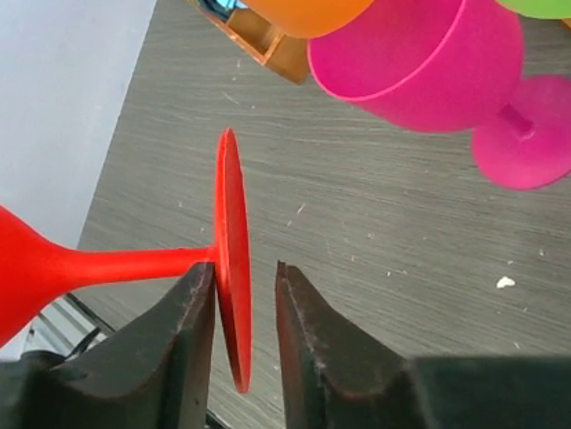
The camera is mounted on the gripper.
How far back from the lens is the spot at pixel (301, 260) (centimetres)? Approximately 45.7 cm.
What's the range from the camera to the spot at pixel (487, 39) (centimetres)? That's 22.2 cm.
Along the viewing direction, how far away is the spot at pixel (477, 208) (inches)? Depth: 14.2 in.
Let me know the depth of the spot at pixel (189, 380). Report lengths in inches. Somewhere near 3.1 in.
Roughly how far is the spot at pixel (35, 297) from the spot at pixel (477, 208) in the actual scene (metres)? Looks like 0.287 m.
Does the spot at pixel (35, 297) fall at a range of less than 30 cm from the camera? yes
